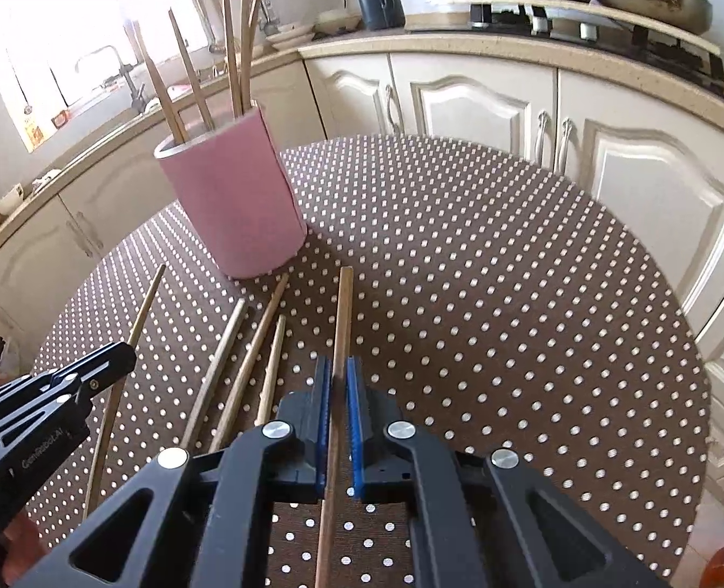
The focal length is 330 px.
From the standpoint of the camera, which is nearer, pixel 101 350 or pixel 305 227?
pixel 101 350

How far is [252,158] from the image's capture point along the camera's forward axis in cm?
18.9

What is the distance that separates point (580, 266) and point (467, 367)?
108mm

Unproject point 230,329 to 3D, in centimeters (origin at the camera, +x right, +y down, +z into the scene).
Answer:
(-8.4, 2.3, 20.3)

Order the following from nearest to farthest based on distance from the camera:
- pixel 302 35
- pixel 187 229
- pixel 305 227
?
1. pixel 305 227
2. pixel 187 229
3. pixel 302 35

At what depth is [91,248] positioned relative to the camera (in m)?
0.750

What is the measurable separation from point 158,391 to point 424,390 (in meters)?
0.166

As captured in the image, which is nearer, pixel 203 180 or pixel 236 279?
pixel 203 180

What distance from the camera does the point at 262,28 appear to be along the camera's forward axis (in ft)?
3.722

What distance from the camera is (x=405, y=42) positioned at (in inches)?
22.09

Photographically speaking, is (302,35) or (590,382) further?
(302,35)

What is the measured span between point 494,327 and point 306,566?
15.1 cm

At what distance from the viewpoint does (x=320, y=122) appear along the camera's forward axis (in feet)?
3.426

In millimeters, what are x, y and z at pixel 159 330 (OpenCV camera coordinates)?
(-156, 30, 224)

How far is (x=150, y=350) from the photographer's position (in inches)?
8.22

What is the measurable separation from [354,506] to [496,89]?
65.0cm

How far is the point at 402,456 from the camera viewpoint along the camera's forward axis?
72 mm

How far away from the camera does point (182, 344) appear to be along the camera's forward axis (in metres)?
0.208

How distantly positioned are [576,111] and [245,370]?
578 millimetres

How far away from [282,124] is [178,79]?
25.68 inches

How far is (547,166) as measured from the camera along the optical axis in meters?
0.512

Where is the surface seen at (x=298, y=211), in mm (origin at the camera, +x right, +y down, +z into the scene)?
(-48, -63, 245)

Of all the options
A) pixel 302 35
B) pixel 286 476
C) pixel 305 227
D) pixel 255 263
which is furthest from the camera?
pixel 302 35
